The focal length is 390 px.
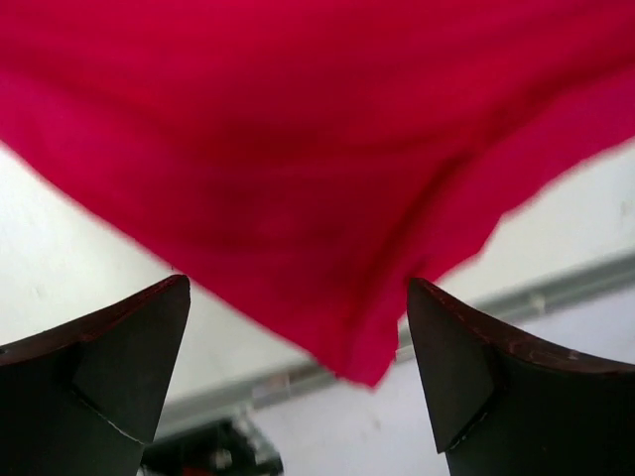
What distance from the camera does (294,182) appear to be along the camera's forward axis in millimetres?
220

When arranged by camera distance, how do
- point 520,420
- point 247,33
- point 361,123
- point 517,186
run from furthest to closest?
point 517,186 → point 361,123 → point 247,33 → point 520,420

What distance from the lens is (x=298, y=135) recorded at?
0.675 ft

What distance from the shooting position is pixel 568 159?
0.773ft

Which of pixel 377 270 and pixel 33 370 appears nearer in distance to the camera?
pixel 33 370

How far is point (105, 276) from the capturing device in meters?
0.244

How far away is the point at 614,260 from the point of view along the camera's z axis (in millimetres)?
291

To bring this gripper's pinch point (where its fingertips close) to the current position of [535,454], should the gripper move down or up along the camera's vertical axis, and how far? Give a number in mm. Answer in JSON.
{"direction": "down", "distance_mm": 21}

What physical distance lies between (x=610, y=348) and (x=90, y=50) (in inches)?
17.57

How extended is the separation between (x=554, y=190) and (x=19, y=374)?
0.283 meters

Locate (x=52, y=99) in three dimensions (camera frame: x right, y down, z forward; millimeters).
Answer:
(-122, -67, 183)

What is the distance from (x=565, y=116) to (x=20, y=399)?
26.7cm

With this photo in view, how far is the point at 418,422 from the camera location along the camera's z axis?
0.373 metres

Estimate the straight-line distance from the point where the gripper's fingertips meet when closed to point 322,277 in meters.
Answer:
0.112

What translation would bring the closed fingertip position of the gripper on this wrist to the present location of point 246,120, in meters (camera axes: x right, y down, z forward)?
(-0.027, -0.078, 0.048)

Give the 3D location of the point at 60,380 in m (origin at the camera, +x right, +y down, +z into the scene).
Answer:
(-0.049, 0.027, 0.075)

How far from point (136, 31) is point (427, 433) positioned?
1.337ft

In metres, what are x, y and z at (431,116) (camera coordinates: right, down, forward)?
(0.065, -0.067, 0.208)

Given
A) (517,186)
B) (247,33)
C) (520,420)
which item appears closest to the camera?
(520,420)

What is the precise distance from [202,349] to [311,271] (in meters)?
0.107

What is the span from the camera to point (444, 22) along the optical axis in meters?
0.183

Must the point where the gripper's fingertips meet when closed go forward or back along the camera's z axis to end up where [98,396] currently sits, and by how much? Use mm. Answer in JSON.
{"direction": "back", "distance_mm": 61}

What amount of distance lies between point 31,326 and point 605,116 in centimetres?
38.4

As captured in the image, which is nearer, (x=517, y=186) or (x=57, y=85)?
(x=57, y=85)

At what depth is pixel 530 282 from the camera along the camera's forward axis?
293mm

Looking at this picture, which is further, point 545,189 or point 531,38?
point 545,189

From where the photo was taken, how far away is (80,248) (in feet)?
0.759
